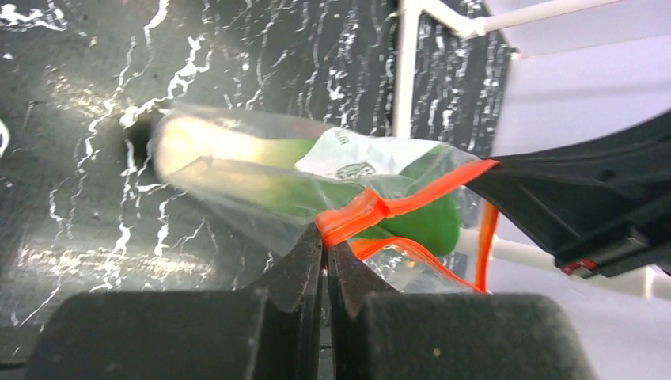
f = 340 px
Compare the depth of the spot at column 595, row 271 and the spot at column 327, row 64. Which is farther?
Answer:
The spot at column 327, row 64.
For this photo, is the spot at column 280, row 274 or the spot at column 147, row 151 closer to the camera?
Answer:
The spot at column 280, row 274.
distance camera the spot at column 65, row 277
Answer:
280mm.
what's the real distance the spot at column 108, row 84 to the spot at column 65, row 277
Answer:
165mm.
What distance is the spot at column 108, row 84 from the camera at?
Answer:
287mm.
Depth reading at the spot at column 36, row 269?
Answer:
267mm.
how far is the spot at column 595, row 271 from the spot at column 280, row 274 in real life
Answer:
208mm.
